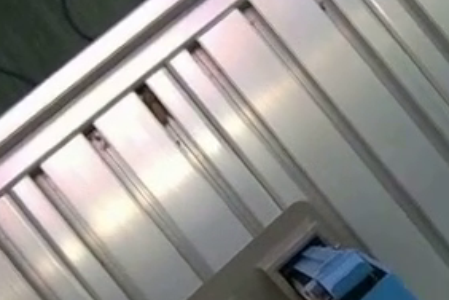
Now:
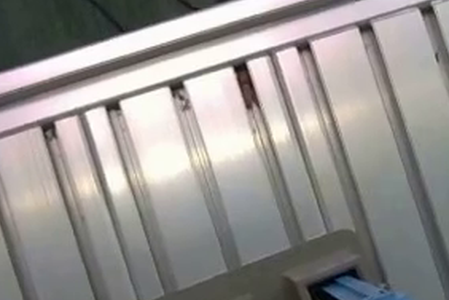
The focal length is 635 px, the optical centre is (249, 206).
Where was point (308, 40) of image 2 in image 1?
[195, 38]
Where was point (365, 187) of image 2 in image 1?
[301, 155]
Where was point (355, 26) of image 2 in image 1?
[234, 7]
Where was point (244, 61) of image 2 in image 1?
[143, 81]
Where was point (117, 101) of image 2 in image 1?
[38, 165]
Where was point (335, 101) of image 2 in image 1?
[243, 86]
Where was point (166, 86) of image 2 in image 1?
[79, 134]
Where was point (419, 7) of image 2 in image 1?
out of view
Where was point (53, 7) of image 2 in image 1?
out of view
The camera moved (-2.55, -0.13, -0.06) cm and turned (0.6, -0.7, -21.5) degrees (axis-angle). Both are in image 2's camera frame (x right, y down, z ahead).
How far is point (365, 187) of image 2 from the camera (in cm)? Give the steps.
In image 1: (301, 155)
Lens distortion: small
Corrected for the turn = (301, 155) rotated by (-0.6, 0.7, 21.5) degrees = (322, 186)
Shift in x = 322 - 365 = -43 px
Pixels from centre = 322 - 249 = 73 px
Depth = (focal length * move right - pixels from centre * move ahead) / shift = (635 * (-2.55) - 73 * (-0.06)) / (-43) = (-1619.25 - (-4.38)) / (-43) = -1614.87 / (-43) = 37.6 cm
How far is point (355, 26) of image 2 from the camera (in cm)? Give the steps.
In image 1: (234, 7)
Lens distortion: small
Corrected for the turn = (234, 7) rotated by (-0.6, 0.7, 21.5) degrees = (314, 24)
Shift in x = 314 - 355 = -41 px
Pixels from centre = 314 - 249 = 65 px
Depth = (focal length * move right - pixels from centre * move ahead) / shift = (635 * (-2.55) - 65 * (-0.06)) / (-41) = (-1619.25 - (-3.9)) / (-41) = -1615.35 / (-41) = 39.4 cm
